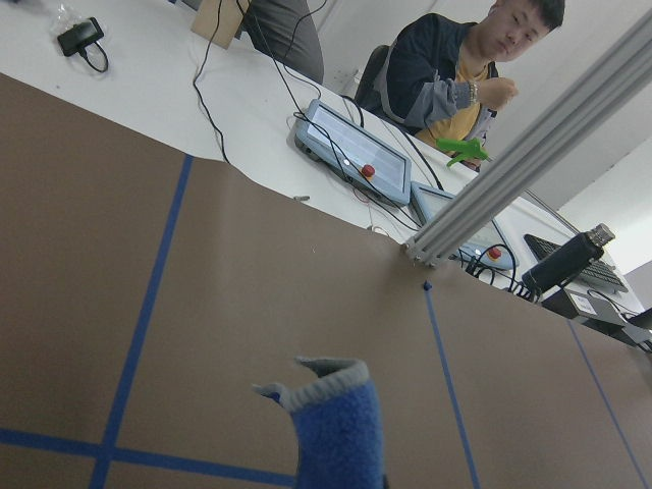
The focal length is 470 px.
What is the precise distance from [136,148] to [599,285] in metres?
1.43

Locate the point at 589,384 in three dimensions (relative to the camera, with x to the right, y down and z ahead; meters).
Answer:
(0.469, 0.246, 0.845)

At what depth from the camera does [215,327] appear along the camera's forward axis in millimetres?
481

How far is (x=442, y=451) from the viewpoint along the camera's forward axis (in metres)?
0.55

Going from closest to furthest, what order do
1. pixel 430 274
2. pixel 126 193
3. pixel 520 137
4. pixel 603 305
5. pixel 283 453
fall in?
pixel 283 453
pixel 126 193
pixel 520 137
pixel 430 274
pixel 603 305

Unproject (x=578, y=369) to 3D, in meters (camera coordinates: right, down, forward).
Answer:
(0.455, 0.221, 0.856)

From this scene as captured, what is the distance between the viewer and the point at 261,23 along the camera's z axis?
4.186 ft

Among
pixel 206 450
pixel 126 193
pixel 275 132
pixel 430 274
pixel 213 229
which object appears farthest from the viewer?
pixel 275 132

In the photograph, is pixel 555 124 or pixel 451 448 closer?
pixel 451 448

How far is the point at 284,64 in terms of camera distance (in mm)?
1284

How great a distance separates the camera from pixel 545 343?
849 millimetres

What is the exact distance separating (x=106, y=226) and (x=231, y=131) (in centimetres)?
47.7

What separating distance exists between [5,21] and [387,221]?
0.77 metres

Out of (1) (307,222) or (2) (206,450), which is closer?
(2) (206,450)

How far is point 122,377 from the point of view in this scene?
39.8 cm

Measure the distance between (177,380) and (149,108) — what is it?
1.852 ft

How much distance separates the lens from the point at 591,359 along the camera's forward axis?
0.91m

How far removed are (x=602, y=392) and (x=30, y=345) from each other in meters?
0.89

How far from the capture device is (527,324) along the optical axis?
854 millimetres

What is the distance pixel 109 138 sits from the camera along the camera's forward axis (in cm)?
57.0

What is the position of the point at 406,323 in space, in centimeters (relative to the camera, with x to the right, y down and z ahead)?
(11.2, 10.6, 66.0)

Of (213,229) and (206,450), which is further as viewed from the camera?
(213,229)

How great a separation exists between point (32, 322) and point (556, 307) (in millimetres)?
1107
